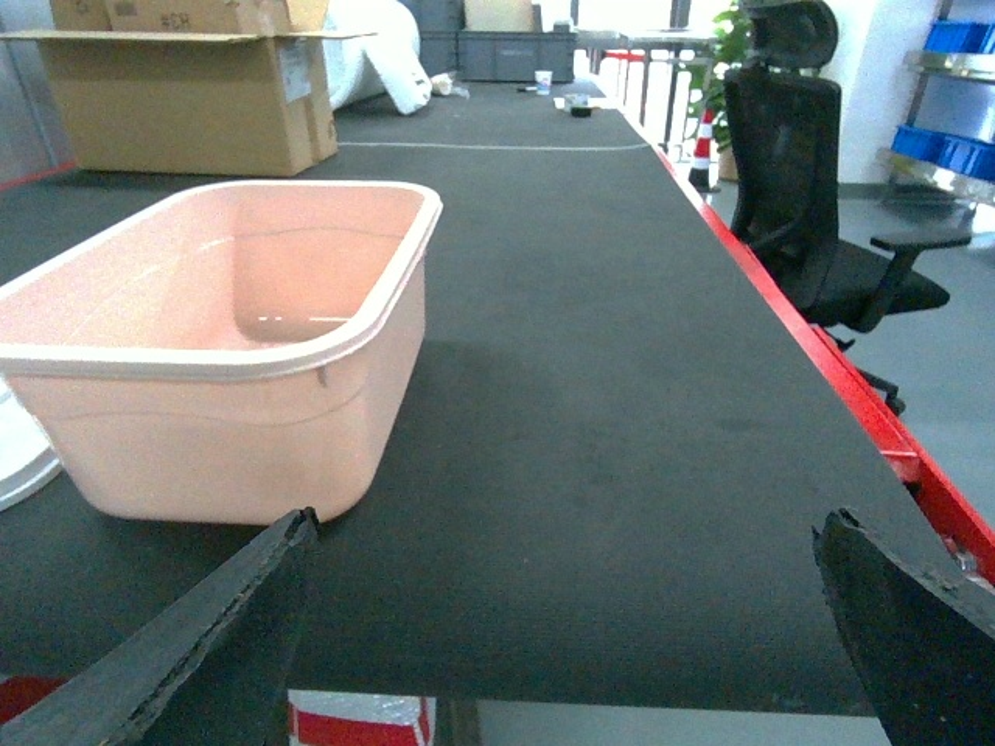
Would you say the box seen at (235, 421) is less than 370 mm from the gripper's fingertips? Yes
